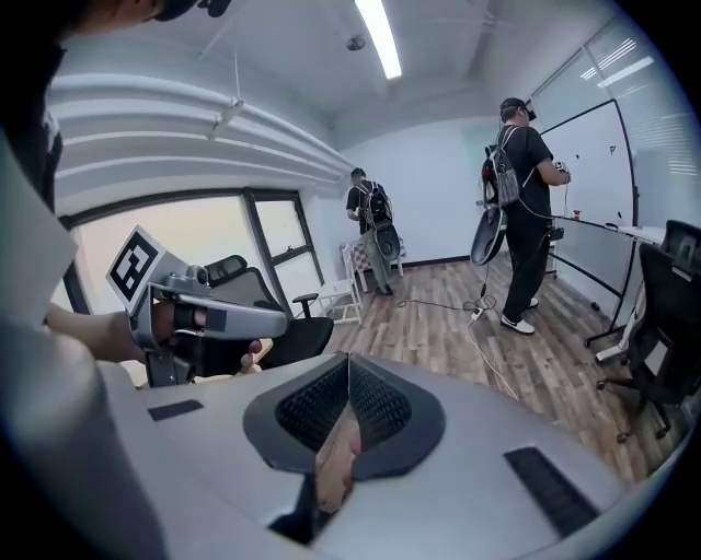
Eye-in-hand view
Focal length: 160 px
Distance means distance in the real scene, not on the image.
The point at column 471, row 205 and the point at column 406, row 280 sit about 1.68 m from each other.
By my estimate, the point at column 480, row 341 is 1.08 m from the camera.
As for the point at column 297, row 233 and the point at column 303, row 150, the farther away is the point at column 297, row 233.
